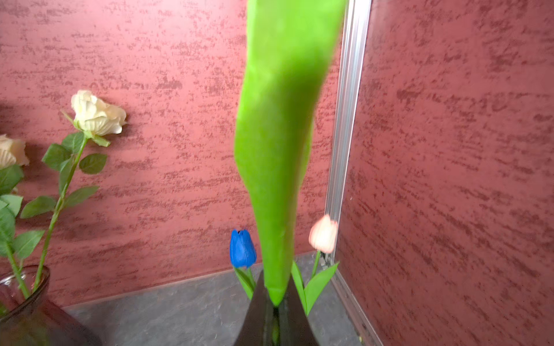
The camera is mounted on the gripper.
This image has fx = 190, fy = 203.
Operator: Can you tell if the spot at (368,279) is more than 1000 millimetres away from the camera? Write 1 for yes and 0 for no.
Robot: 0
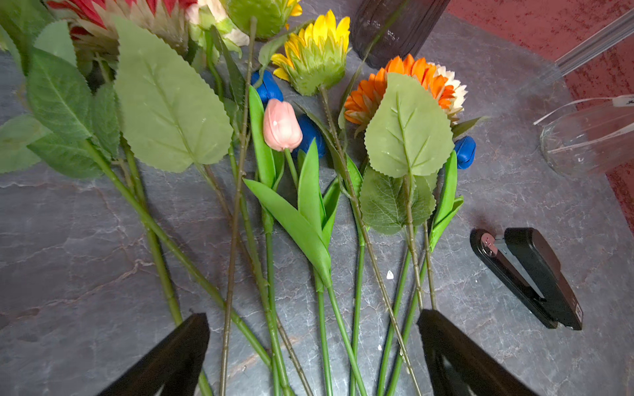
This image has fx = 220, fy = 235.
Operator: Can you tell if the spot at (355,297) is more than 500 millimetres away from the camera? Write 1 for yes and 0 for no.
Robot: 0
